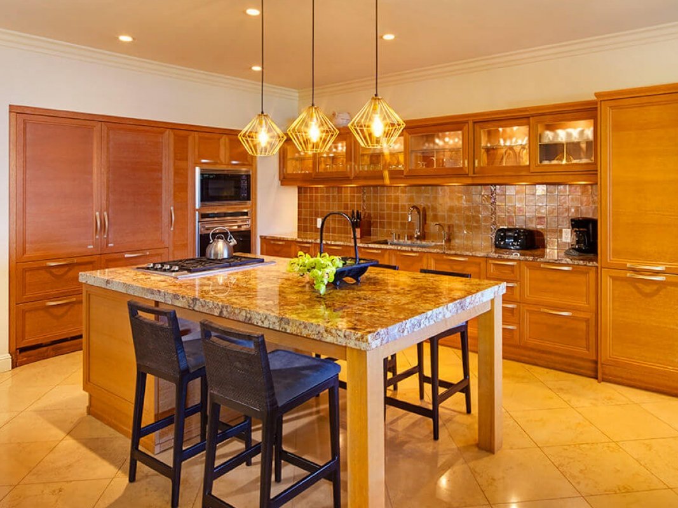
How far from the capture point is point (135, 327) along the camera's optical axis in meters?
2.49

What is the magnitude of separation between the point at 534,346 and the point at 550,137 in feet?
5.51

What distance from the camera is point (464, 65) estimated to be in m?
4.89

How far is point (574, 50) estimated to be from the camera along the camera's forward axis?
4246 mm

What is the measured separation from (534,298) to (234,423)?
246 cm

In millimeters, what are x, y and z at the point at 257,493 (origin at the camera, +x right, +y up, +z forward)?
(-370, -1099, 2456)

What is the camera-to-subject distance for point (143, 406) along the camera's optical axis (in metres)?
2.81

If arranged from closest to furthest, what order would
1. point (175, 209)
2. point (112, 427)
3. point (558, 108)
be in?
point (112, 427)
point (558, 108)
point (175, 209)

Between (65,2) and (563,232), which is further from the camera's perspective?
(563,232)

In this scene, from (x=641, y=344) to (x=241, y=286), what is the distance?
2.75 m

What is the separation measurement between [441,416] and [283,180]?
3.71 m

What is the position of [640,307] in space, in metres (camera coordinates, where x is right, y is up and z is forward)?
(2.07, -0.36, 3.53)

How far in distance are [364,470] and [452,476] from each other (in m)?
0.87

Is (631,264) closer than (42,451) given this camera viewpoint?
No

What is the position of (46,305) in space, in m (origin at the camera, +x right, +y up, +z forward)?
(-2.43, -0.43, 4.53)

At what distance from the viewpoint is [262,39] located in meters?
4.19

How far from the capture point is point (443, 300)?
92.9 inches

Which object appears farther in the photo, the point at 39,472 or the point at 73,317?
the point at 73,317

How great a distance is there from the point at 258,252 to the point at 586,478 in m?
4.30

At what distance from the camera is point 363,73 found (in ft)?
17.6

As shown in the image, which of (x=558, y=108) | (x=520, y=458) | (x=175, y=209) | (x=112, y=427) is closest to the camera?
(x=520, y=458)

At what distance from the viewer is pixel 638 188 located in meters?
3.48

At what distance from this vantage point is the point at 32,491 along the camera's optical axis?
253 centimetres
